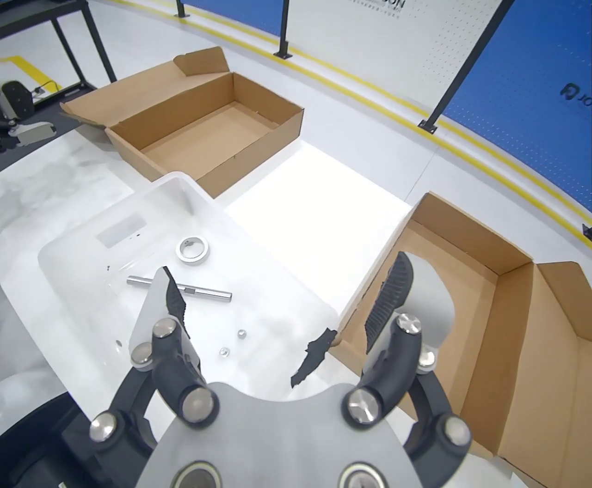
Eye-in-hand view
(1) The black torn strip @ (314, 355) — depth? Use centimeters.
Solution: Close to 21.4 cm.
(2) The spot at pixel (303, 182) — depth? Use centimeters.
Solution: Close to 45.4 cm.
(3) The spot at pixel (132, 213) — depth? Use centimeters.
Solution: Close to 28.4 cm.
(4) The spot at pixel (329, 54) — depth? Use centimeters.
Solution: Close to 160.7 cm.
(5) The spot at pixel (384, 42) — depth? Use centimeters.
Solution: Close to 137.2 cm.
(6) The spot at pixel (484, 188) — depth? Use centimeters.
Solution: Close to 142.8 cm.
